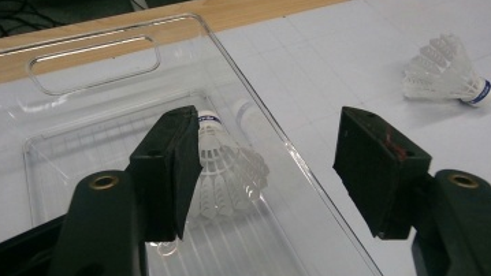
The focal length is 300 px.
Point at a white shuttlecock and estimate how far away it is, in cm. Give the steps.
Position in the image: (441, 77)
Opposite edges: (448, 98), (456, 37)
Apparent size = √((456 − 448)² + (98 − 37)²) = 62 px
Real size ≈ 5.6 cm
Distance from the camera = focal length × real size ÷ apparent size = 300 × 5.6 ÷ 62 = 27.1 cm
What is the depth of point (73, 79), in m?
0.273
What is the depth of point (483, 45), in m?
0.356
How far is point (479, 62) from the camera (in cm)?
33.8
